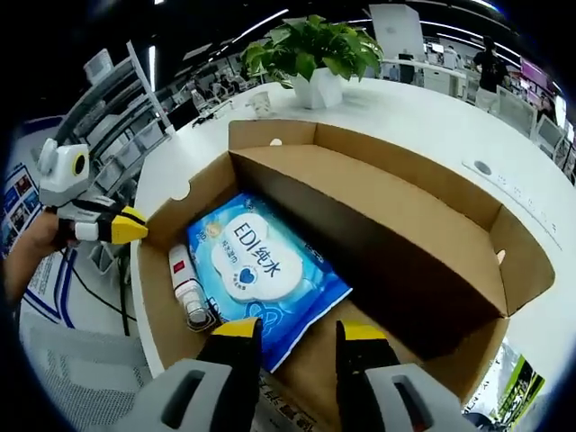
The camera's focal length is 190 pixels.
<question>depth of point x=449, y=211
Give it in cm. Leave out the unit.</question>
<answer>15.4</answer>
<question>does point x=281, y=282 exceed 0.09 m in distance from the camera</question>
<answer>Yes</answer>
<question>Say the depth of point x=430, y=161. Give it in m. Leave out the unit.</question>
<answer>0.171</answer>
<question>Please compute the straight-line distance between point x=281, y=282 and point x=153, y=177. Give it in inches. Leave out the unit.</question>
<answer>27.5</answer>
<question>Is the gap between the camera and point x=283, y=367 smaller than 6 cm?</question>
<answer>No</answer>
